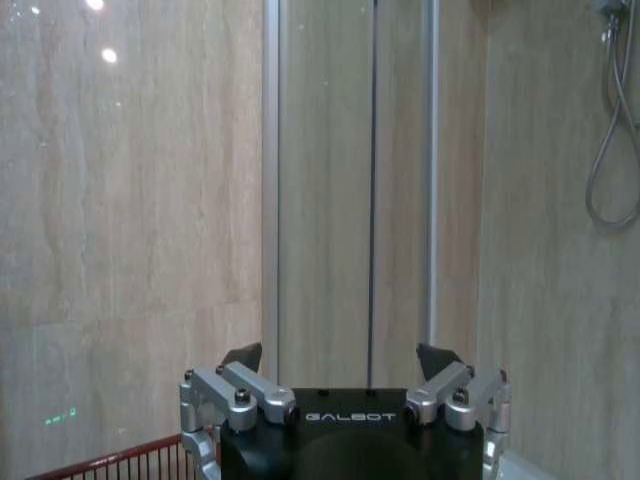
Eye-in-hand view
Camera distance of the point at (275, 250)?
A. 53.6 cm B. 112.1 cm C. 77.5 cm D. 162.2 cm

C

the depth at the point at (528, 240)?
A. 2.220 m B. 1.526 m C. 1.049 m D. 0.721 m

C

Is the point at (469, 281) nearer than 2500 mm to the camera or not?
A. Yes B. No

A

